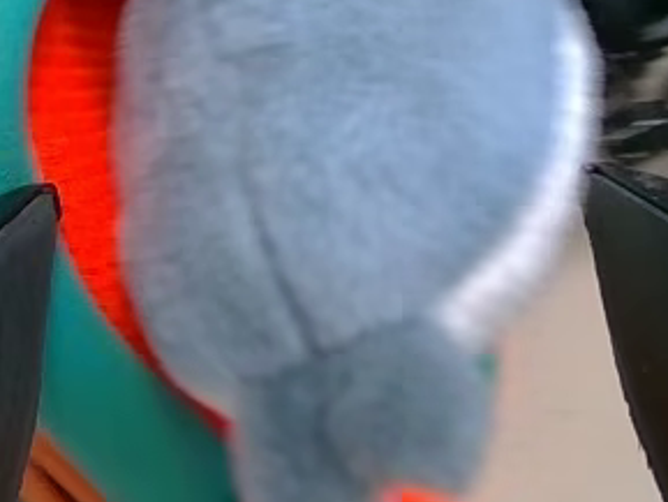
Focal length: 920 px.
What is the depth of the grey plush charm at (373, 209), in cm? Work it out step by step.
True span ≈ 5.9 cm
Edges: (123, 209), (572, 209)
Span in pixels = 572 - 123 = 449 px
Depth = focal length × true span / span in pixels = 920 × 5.9 / 449 = 12.1 cm
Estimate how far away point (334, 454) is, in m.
0.109
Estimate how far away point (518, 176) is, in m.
0.110
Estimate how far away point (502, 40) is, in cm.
11.4
